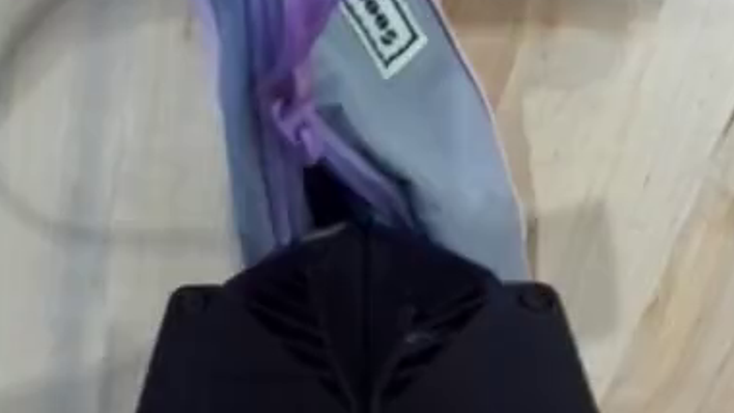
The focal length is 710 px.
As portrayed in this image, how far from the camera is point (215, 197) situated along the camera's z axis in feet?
0.936

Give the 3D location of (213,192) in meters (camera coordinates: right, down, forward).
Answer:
(-0.062, -0.006, 0.284)

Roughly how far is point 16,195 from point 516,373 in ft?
0.737

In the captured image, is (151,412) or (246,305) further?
(246,305)

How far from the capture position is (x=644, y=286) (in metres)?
0.307

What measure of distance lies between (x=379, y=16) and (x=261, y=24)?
0.036 metres

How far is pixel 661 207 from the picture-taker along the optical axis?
0.292m

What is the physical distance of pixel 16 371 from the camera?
317mm

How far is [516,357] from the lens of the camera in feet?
0.484

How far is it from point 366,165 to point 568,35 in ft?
0.369

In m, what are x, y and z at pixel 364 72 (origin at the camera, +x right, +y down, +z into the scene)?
(-0.001, -0.038, 0.201)

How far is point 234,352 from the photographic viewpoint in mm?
149

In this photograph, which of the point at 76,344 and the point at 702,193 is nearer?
the point at 702,193

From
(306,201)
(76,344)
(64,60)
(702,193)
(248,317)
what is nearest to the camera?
(248,317)

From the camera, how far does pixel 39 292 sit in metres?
0.301

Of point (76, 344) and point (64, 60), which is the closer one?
point (64, 60)

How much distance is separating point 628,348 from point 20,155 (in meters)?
0.271

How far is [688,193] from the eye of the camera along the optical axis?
0.950ft

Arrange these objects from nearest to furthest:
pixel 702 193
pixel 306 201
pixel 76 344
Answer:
pixel 306 201 → pixel 702 193 → pixel 76 344

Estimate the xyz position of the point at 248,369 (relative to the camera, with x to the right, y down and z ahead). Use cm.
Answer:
(-2.4, 3.3, 14.4)

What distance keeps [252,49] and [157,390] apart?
9.8 cm

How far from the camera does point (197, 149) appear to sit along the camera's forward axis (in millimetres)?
277

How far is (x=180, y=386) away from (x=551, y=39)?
0.189m
